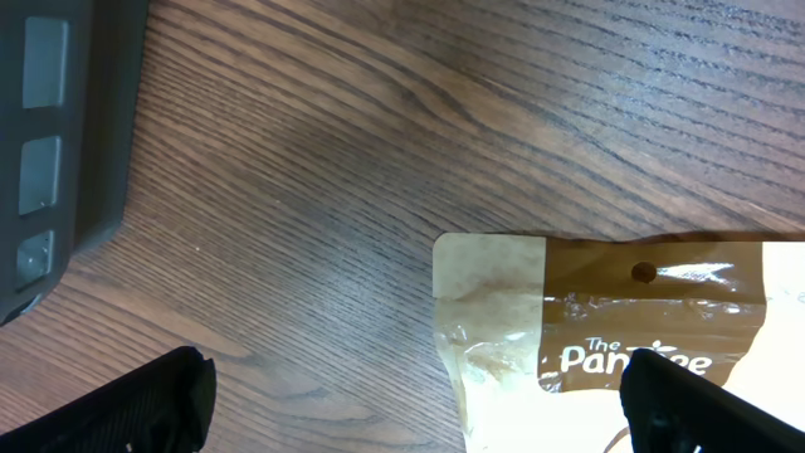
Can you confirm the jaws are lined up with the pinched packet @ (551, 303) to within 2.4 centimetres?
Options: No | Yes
No

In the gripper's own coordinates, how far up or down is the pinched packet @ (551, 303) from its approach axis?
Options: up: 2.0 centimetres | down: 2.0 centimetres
down: 2.0 centimetres

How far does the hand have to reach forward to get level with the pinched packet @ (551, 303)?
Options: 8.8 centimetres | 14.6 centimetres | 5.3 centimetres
5.3 centimetres

